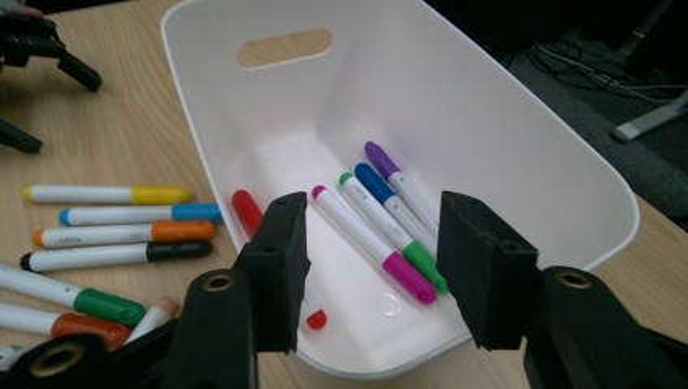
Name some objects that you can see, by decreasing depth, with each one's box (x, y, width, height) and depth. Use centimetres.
purple marker: [365, 141, 75, 97]; 34.2 cm
blue marker: [354, 164, 82, 94]; 32.4 cm
white plastic bin: [162, 0, 477, 381]; 30.8 cm
green marker: [339, 172, 109, 121]; 29.6 cm
red marker: [232, 190, 96, 141]; 29.3 cm
blue marker: [58, 203, 164, 24]; 29.0 cm
yellow marker: [23, 185, 170, 21]; 29.0 cm
magenta marker: [312, 185, 124, 120]; 28.2 cm
orange marker: [32, 220, 184, 28]; 27.8 cm
orange marker: [125, 297, 53, 47]; 24.8 cm
green marker: [0, 264, 146, 62]; 24.2 cm
orange marker: [0, 303, 131, 47]; 23.5 cm

